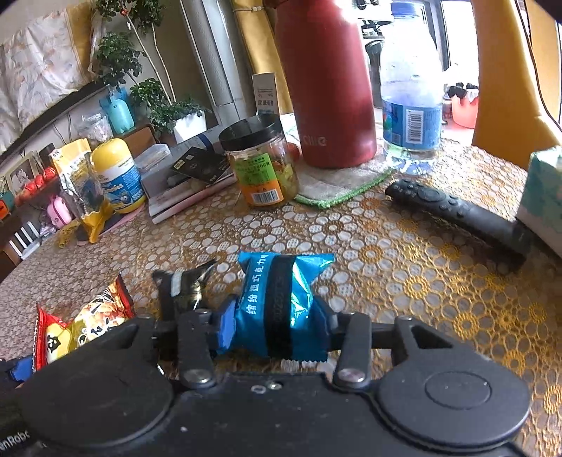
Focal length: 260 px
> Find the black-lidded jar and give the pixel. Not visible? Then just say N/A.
(259,165)
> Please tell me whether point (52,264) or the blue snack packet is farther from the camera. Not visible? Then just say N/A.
point (52,264)
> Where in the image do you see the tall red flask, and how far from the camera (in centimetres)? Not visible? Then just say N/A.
(327,80), 23.2 centimeters
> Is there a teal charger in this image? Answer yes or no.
no
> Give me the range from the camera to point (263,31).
102.9 centimeters
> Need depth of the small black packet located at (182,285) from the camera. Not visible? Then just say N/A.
16.2 centimeters
